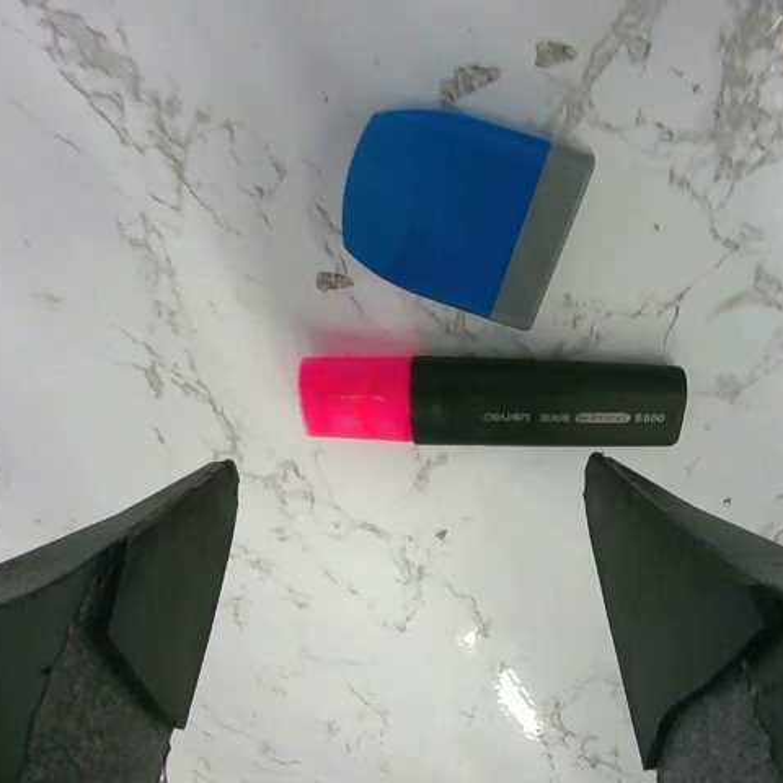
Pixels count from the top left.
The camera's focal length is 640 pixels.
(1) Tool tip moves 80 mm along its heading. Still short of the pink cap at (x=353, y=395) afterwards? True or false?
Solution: false
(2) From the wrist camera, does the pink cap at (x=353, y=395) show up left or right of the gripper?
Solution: left
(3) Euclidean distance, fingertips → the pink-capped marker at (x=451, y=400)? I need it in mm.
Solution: 32
